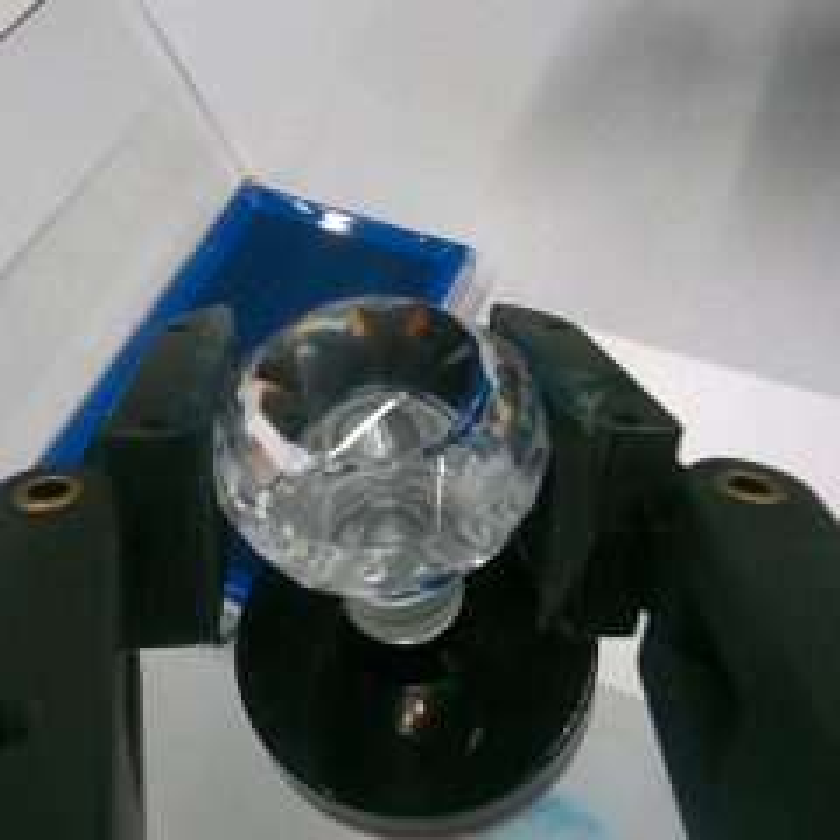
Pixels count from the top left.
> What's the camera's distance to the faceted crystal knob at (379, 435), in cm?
9.2 centimeters
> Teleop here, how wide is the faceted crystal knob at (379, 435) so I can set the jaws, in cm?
3.9 centimeters
